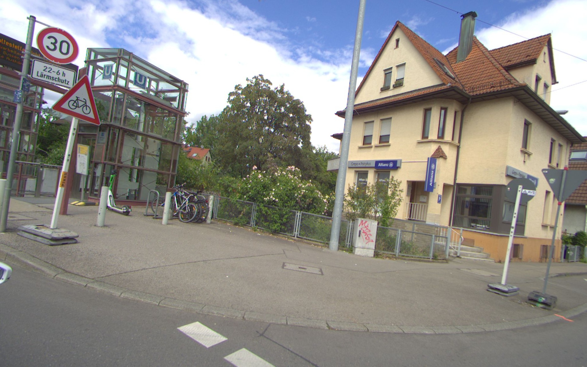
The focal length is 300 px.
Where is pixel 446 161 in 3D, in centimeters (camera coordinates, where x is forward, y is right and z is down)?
(1486, 748, -143)

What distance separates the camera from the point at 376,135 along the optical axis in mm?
18070

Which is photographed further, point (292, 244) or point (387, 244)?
point (387, 244)

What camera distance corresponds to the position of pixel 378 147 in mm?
17815

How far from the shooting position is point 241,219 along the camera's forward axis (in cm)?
1056

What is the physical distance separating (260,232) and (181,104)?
609 cm

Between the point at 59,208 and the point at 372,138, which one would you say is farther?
the point at 372,138

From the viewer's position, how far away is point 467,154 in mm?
15153

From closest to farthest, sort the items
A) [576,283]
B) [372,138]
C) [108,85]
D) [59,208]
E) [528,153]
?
[59,208]
[108,85]
[576,283]
[528,153]
[372,138]

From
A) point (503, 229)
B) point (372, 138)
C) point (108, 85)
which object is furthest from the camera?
point (372, 138)

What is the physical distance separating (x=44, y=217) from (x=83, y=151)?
9.38 feet

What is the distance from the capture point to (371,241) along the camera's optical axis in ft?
30.3

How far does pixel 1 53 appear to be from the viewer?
5.91 meters

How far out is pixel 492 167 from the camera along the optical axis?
46.3 feet

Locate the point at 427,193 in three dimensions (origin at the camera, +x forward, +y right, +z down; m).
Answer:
(16.67, 7.31, 0.07)

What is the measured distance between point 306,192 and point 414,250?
16.8 feet

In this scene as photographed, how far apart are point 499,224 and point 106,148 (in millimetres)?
16065

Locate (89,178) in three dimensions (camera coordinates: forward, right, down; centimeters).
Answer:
(1049, -714, -44)

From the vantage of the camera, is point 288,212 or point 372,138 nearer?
point 288,212

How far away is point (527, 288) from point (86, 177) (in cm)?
1404

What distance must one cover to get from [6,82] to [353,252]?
19.0 m

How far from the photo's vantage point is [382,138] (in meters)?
17.9

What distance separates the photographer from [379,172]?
17.9 meters
